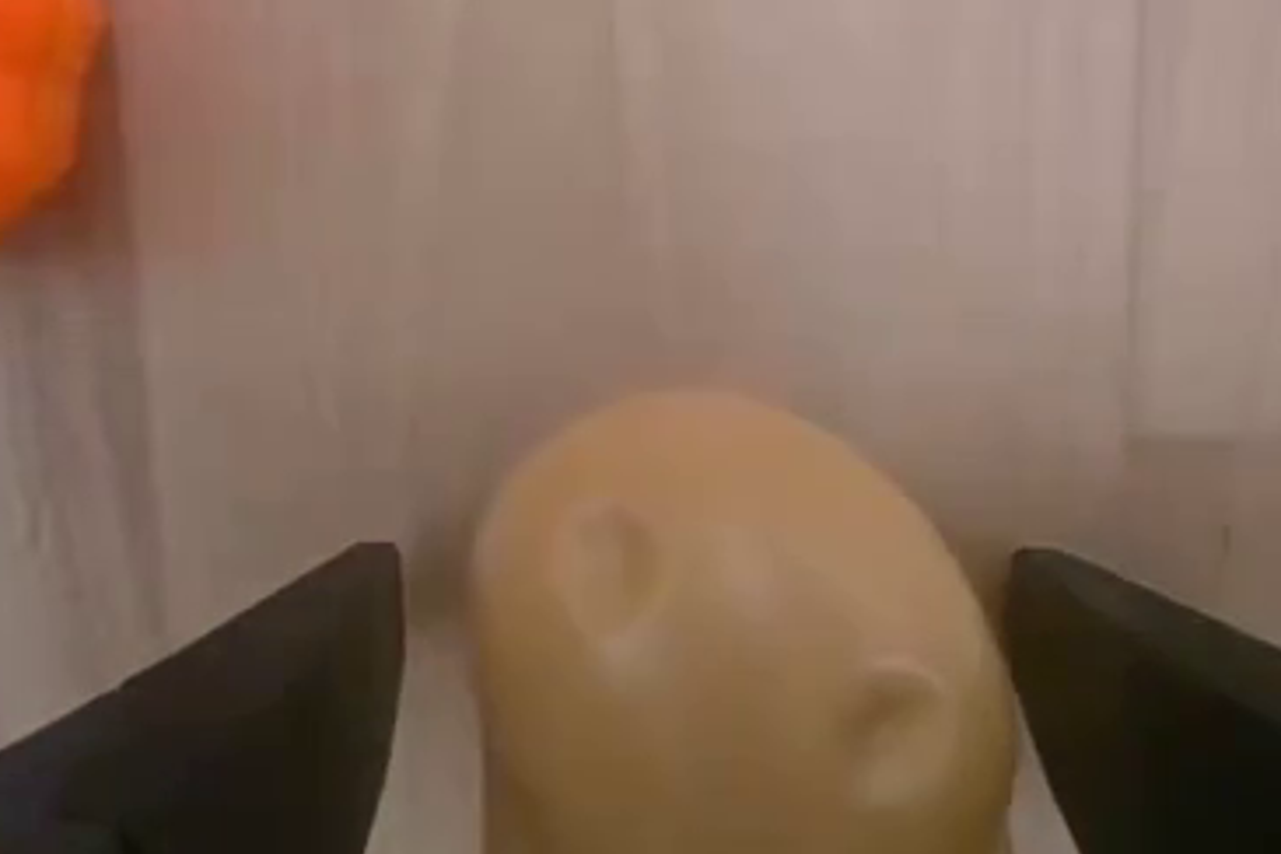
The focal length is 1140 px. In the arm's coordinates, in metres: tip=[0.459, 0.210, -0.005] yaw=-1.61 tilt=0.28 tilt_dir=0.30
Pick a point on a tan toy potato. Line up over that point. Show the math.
Tan toy potato: at (747, 719)
Going straight down, the gripper lands at: (726, 613)
Error right in the picture ≈ 0.002 m
Error up in the picture ≈ -0.003 m
Picture right, in the arm's axes = (cos(yaw), sin(yaw)) = (cos(-1.61), sin(-1.61)) = (-0.039, -0.999)
Picture up, in the arm's axes = (-sin(yaw), cos(yaw)) = (0.999, -0.039)
Move = error right × picture right + error up × picture up = 0.002 × (-0.039, -0.999) + (-0.003) × (0.999, -0.039) = (-0.003, -0.002) m
Goal = tip + move = (0.459, 0.210) + (-0.003, -0.002) = (0.456, 0.208) m
Distance to move = √((-0.003)² + (-0.002)²) = 0.004 m
Already lined up (within 0.02 m)? 0.004 < 0.02, so yes
